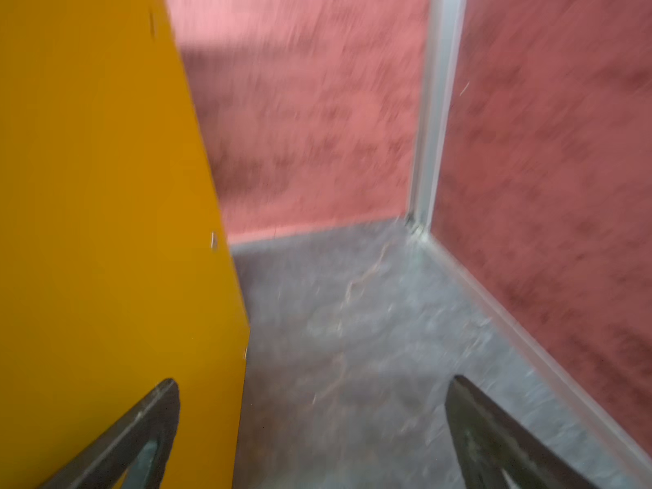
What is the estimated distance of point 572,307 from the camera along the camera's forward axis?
0.968 feet

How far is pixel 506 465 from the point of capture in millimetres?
72

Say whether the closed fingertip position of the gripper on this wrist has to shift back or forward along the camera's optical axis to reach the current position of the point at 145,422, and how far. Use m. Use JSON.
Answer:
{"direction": "back", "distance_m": 0.021}

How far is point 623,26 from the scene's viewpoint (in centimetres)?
22.1

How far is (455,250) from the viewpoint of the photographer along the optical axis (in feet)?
1.482

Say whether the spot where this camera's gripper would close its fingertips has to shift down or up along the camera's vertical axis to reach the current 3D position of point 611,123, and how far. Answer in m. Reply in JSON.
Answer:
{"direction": "up", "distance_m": 0.141}

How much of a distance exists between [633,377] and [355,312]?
243 millimetres

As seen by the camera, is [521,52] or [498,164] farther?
[498,164]

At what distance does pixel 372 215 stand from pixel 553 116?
0.948 feet

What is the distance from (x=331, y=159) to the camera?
1.535ft

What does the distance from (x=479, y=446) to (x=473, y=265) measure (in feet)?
1.236

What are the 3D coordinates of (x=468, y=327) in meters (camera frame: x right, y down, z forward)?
(0.155, 0.085, 0.315)

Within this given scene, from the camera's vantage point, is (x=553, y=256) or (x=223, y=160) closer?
(x=553, y=256)

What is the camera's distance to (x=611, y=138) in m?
0.241

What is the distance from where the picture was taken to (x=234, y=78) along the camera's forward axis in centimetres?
37.6

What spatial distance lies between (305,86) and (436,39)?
0.194 meters

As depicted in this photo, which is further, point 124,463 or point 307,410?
point 307,410

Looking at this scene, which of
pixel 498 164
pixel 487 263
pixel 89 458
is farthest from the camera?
pixel 487 263

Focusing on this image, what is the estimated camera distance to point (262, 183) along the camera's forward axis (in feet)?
1.513

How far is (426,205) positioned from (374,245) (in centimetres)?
12.8

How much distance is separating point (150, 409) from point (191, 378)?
0.087 m

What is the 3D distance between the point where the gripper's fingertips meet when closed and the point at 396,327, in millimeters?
241

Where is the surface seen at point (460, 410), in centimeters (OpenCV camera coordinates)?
(4.2, 4.9, 9.1)

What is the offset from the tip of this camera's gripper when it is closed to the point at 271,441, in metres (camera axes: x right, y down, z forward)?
(-0.038, 0.103, 0.132)

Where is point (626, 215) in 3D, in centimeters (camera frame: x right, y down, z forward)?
(24.4, -2.2, 24.0)

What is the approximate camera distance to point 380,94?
432 millimetres

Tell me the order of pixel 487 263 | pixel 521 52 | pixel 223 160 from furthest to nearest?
pixel 223 160
pixel 487 263
pixel 521 52
